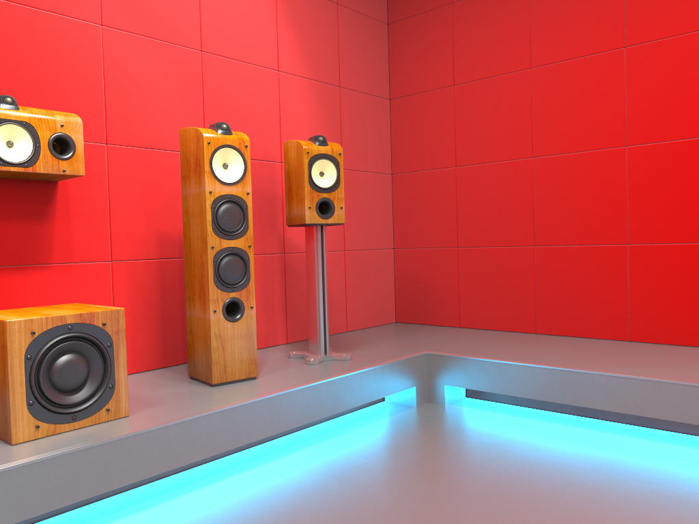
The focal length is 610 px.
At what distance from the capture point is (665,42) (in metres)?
2.94

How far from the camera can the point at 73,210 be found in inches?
97.2

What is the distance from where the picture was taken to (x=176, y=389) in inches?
92.5

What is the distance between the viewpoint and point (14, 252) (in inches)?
90.6

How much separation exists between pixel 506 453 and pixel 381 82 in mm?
2594

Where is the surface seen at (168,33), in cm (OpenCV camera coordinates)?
(-84, -106, 280)

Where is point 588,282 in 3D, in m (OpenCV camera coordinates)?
(1.28, 0.11, 3.24)

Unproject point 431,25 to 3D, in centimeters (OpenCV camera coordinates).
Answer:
(51, -149, 382)

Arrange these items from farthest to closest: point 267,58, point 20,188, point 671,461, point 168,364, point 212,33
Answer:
point 267,58
point 212,33
point 168,364
point 20,188
point 671,461

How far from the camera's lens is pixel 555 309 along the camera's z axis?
3.36 metres

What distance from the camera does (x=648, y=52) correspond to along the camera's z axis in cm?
300

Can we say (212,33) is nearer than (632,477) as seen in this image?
No

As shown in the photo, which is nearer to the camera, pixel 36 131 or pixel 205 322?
pixel 36 131

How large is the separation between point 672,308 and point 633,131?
0.90 m

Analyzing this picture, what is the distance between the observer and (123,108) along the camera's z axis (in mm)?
2632

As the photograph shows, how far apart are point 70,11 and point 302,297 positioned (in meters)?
1.79

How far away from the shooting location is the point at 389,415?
9.18ft

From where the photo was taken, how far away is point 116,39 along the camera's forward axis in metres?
2.61

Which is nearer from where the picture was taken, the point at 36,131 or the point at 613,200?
the point at 36,131

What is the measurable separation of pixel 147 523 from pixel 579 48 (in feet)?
9.85

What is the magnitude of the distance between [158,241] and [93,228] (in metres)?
0.31

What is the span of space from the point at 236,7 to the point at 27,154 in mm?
1450

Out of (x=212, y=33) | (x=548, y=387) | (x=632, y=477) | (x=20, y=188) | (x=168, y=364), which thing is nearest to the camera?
(x=632, y=477)
